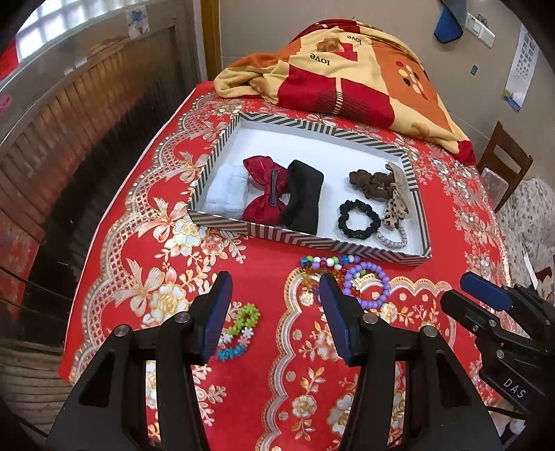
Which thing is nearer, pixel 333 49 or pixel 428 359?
pixel 428 359

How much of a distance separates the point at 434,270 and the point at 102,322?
0.491 metres

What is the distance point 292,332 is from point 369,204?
207 mm

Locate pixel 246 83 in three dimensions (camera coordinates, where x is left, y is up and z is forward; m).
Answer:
(0.071, 0.362, 0.449)

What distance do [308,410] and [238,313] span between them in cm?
14.4

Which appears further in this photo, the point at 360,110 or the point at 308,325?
the point at 360,110

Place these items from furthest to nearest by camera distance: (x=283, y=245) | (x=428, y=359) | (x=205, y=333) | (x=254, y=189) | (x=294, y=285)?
(x=254, y=189) > (x=283, y=245) > (x=294, y=285) > (x=205, y=333) > (x=428, y=359)

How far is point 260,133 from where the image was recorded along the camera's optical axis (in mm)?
374

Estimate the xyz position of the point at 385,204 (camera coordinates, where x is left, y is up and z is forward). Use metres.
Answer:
(-0.180, 0.038, 0.315)

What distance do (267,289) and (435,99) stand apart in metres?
0.761

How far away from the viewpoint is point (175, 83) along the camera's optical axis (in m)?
0.507

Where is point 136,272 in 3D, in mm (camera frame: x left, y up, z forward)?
(183, -59, 237)

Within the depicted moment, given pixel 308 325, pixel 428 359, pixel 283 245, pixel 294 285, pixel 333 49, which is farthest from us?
pixel 333 49

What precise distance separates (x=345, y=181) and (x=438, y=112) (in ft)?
1.608

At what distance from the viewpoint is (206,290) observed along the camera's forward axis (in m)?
0.236

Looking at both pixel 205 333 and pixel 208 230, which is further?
pixel 208 230

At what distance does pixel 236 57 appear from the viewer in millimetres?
644

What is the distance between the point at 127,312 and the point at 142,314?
24 mm

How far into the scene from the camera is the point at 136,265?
241 mm

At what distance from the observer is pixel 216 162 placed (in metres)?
0.308

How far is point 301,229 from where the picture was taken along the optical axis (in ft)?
0.812

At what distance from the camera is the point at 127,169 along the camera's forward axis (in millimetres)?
429

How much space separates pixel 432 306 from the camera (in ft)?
0.776
